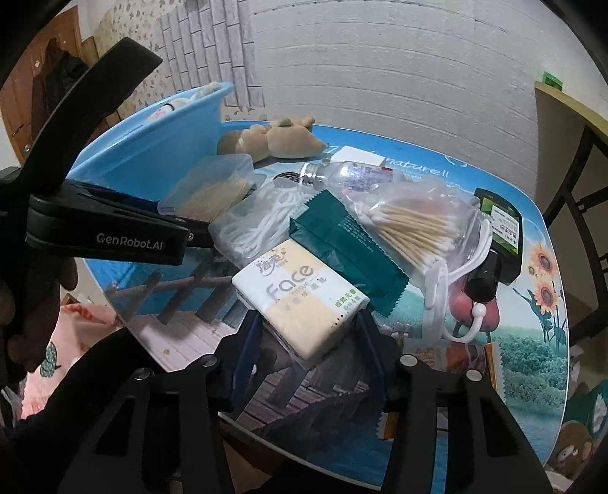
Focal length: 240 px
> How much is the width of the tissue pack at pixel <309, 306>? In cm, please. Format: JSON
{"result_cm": 4.2}
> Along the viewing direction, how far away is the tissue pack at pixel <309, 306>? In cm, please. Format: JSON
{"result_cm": 11.2}
